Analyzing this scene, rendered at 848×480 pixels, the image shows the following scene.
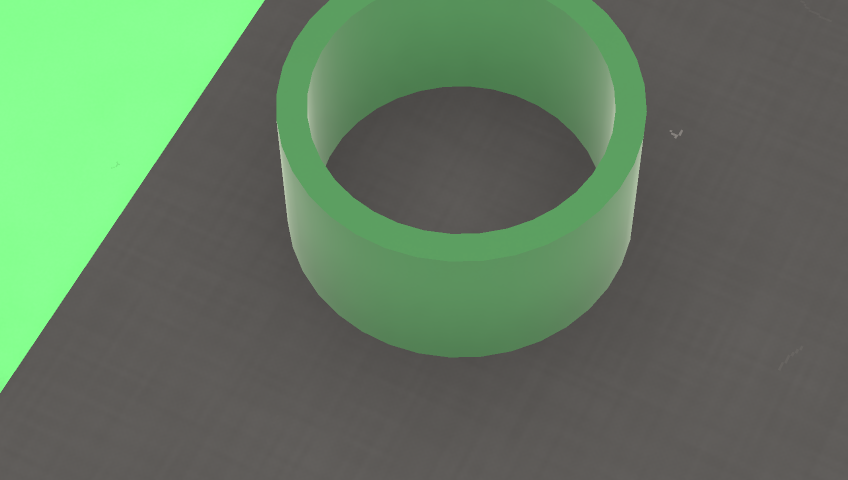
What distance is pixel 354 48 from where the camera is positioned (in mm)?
608

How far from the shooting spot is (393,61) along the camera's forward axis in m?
0.62

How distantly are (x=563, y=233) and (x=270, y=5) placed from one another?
13.7 cm

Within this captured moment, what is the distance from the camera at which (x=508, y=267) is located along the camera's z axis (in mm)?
563

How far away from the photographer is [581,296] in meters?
0.60

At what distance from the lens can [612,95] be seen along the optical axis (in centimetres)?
58.7

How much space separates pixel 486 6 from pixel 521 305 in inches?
3.23

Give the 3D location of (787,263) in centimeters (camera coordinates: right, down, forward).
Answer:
(9.4, 0.6, 61.3)

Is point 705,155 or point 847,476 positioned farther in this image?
point 705,155

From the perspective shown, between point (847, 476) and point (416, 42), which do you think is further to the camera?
point (416, 42)

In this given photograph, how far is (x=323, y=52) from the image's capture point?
23.28 inches

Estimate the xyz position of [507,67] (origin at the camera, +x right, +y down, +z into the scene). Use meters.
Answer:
(0.022, -0.046, 0.631)

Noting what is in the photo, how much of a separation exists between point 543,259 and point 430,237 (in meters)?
0.03

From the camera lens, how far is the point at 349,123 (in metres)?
0.63

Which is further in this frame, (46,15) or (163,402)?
(46,15)

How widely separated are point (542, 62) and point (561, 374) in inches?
3.32

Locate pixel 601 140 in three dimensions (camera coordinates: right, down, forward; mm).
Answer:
(46, -26, 614)

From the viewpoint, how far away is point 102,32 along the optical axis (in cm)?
65.4

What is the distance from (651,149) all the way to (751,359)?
67 mm

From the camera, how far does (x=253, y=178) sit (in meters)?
0.63

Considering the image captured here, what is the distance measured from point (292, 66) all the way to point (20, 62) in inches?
3.93
